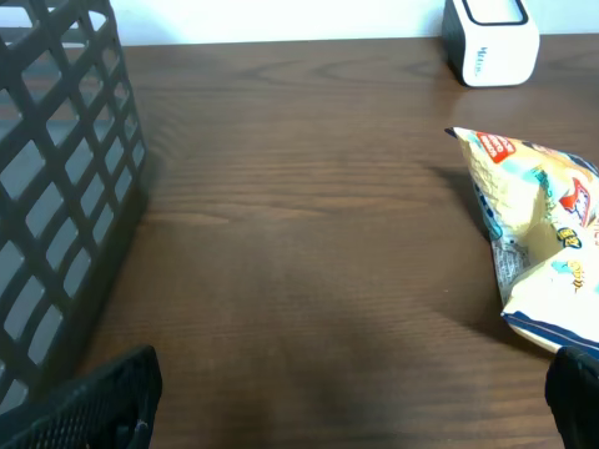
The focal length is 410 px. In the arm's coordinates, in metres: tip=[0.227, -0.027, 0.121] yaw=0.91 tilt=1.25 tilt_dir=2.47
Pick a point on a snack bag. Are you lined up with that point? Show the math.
Snack bag: at (577, 304)
Where the gripper would land, going straight down: below the image
Gap right in the image ≈ 0.105 m
Gap up in the image ≈ 0.060 m
Image right, in the arm's axes = (cos(yaw), sin(yaw)) = (cos(0.91), sin(0.91)) = (0.614, 0.790)
Image up, in the arm's axes = (-sin(yaw), cos(yaw)) = (-0.790, 0.614)
Move = gap right * image right + gap up * image up = 0.105 * (0.614, 0.790) + 0.060 * (-0.790, 0.614) = (0.017, 0.120) m
Target = tip + move = (0.227, -0.027) + (0.017, 0.120) = (0.244, 0.093) m
Length of the move = sqrt(0.017^2 + 0.120^2) = 0.121 m
Lined up (within 0.02 m)? 0.121 >= 0.02, so no
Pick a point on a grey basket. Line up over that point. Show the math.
Grey basket: at (46, 150)
Where the gripper would land, going straight down: below the image
Gap right in the image ≈ -0.134 m
Gap up in the image ≈ 0.104 m
Image right, in the arm's axes = (cos(yaw), sin(yaw)) = (cos(0.91), sin(0.91)) = (0.614, 0.790)
Image up, in the arm's axes = (-sin(yaw), cos(yaw)) = (-0.790, 0.614)
Move = gap right * image right + gap up * image up = -0.134 * (0.614, 0.790) + 0.104 * (-0.790, 0.614) = (-0.164, -0.042) m
Target = tip + move = (0.227, -0.027) + (-0.164, -0.042) = (0.063, -0.069) m
Length of the move = sqrt((-0.164)^2 + (-0.042)^2) = 0.169 m
Lined up before moving (within 0.02 m)? 0.169 >= 0.02, so no
